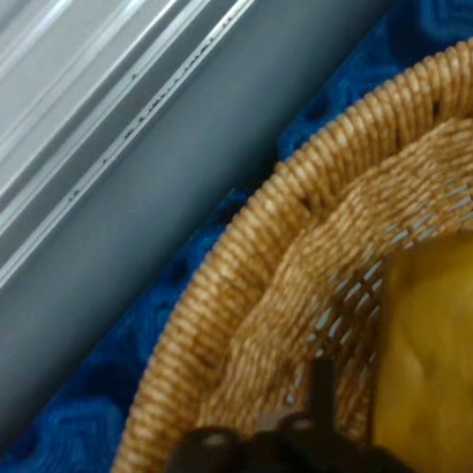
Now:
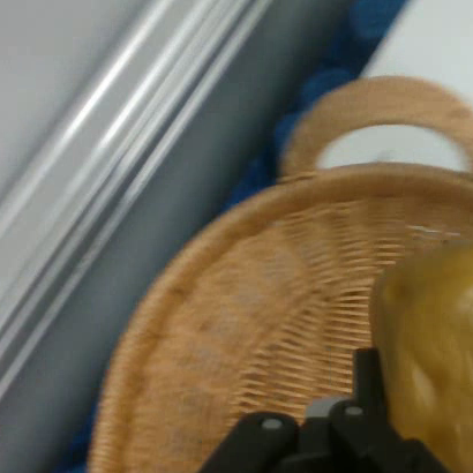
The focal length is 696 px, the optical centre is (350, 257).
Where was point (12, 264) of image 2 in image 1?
[27, 106]
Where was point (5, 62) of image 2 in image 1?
out of view
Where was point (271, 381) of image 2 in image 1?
hidden
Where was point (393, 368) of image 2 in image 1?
moved
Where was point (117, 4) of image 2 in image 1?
out of view
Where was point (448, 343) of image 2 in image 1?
moved
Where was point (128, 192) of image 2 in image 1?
[213, 29]
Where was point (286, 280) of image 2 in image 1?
out of view
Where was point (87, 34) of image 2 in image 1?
out of view
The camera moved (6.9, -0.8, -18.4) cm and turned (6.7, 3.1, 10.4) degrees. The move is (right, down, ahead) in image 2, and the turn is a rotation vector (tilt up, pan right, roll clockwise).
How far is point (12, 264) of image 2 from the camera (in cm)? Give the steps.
Match in image 1: (27, 106)
Lens distortion: too large to triangulate
Depth by eye: about 51.9 cm
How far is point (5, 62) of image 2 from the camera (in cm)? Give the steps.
Match in image 1: out of view, so can't triangulate
Depth by eye: about 49.3 cm
